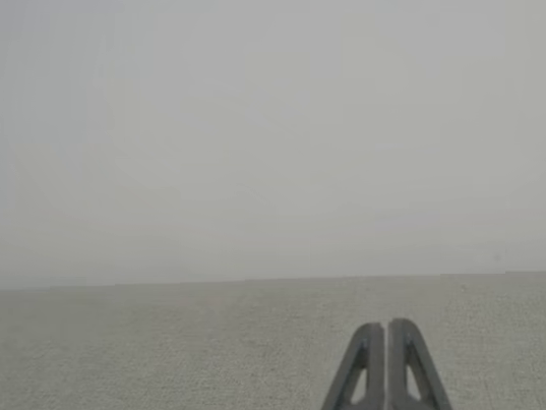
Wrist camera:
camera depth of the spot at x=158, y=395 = 34.5 cm
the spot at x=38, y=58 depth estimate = 66.3 cm
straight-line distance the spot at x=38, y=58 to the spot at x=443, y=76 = 47.8 cm
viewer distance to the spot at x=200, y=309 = 45.6 cm
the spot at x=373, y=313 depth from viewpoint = 40.3 cm
